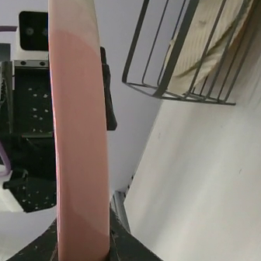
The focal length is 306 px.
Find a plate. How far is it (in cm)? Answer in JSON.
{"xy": [77, 137], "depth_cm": 8.2}
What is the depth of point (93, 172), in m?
0.084
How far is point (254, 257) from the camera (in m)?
0.299
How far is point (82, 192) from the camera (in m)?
0.083
